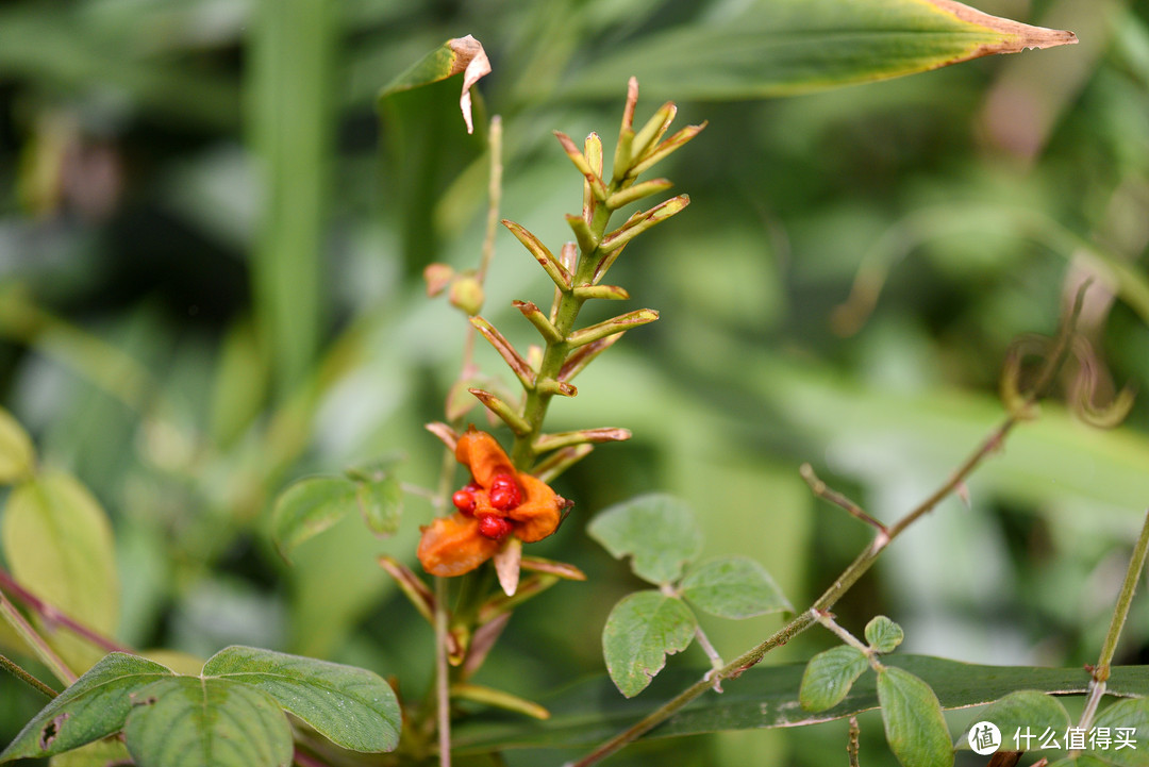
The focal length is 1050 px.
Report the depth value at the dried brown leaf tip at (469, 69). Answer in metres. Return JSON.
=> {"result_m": 0.262}
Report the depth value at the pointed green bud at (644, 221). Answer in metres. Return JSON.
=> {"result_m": 0.238}
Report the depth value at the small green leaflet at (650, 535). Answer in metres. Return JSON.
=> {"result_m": 0.295}
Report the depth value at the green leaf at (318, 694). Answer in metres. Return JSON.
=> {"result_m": 0.248}
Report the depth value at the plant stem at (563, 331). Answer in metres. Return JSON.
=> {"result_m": 0.240}
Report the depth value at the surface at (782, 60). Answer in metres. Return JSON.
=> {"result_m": 0.394}
